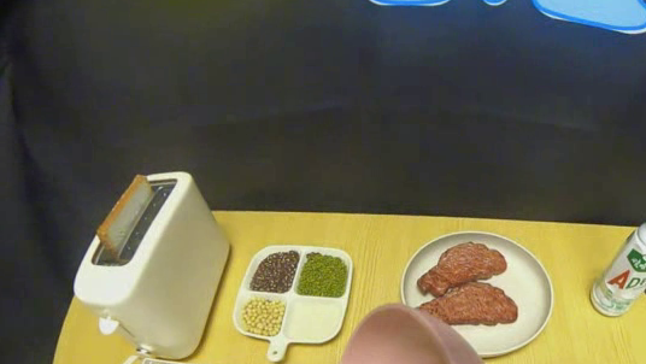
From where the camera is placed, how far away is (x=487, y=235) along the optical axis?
1.734 feet

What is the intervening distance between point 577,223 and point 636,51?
361 mm

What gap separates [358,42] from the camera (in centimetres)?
49.9

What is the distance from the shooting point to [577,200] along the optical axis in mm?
540

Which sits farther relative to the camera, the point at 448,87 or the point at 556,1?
the point at 448,87

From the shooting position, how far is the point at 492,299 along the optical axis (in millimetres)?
445

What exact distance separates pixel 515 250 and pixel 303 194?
366 mm

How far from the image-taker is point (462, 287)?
0.47 meters

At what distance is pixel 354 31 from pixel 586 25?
11.26 inches

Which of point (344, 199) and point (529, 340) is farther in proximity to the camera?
point (344, 199)

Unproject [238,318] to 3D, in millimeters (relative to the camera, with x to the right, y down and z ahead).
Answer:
(-131, 198, 514)

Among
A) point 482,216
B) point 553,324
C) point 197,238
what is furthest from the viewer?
point 482,216

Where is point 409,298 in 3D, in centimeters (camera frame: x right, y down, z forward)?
(10.7, 17.1, 48.1)

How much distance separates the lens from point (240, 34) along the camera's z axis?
0.53 meters

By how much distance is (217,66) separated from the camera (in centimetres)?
56.4

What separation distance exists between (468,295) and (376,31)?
412mm

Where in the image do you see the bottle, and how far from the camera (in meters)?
(635,264), 0.328 meters

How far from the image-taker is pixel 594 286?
0.42 metres
